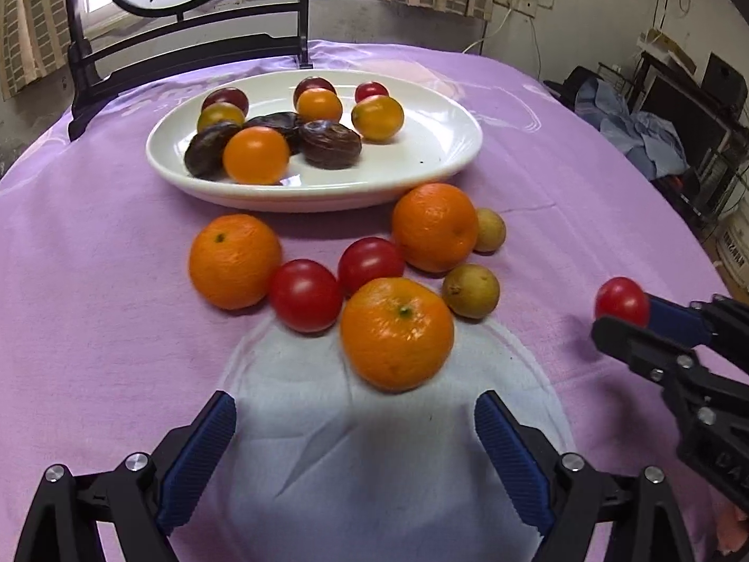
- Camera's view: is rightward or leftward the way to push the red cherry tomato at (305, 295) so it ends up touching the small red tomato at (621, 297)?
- Rightward.
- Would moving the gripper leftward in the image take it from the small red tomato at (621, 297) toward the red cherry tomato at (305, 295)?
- Yes.
